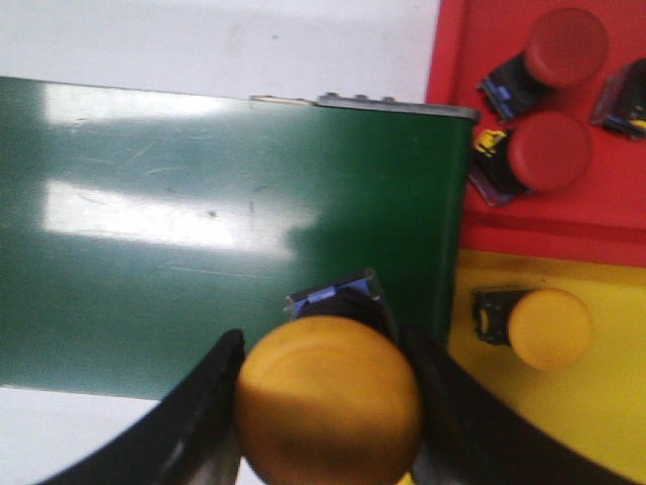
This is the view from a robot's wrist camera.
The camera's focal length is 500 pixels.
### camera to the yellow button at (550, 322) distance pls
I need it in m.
0.232

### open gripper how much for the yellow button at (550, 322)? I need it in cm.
3.7

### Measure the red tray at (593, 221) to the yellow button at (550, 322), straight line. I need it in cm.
10.8

